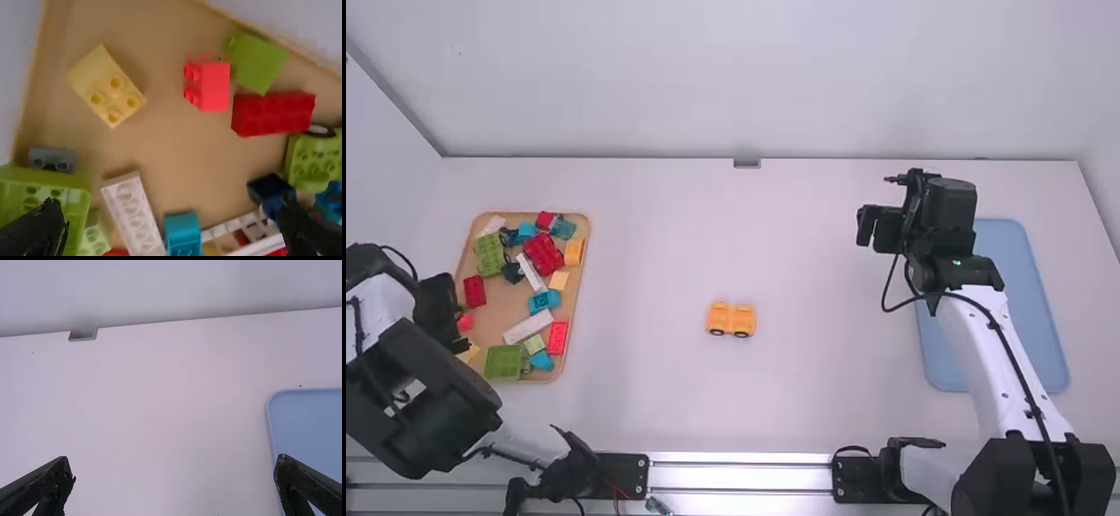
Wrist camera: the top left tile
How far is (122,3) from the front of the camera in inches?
6.02

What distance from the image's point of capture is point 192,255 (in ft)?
0.754

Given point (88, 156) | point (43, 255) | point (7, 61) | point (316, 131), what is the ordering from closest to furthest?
1. point (43, 255)
2. point (7, 61)
3. point (88, 156)
4. point (316, 131)

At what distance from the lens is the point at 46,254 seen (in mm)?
83

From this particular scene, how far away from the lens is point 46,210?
0.271 ft

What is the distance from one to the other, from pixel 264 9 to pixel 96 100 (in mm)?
147

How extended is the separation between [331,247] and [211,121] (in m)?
0.139

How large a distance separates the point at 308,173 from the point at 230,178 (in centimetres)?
7.2

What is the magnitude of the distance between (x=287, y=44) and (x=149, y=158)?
0.146 m

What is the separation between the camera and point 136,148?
193 mm

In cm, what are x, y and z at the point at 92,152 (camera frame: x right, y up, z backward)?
(-6.2, -1.9, -18.5)

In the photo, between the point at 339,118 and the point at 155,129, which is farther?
the point at 339,118

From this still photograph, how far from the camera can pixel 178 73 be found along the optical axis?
0.177 m

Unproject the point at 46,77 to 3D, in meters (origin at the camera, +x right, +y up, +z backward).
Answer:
(-0.085, 0.034, -0.158)

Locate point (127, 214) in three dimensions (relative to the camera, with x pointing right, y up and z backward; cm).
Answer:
(-3.7, -7.4, -20.2)

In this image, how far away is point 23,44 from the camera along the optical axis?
15.1 centimetres

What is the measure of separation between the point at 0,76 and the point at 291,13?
22.3cm

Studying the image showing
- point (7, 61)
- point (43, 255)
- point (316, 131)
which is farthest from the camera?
point (316, 131)

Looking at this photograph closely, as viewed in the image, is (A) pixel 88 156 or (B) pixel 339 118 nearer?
(A) pixel 88 156

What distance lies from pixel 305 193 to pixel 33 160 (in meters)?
0.273

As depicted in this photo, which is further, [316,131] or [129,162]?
[316,131]

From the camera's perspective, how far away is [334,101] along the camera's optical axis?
230 mm

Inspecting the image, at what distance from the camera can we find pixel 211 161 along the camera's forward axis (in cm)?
21.6
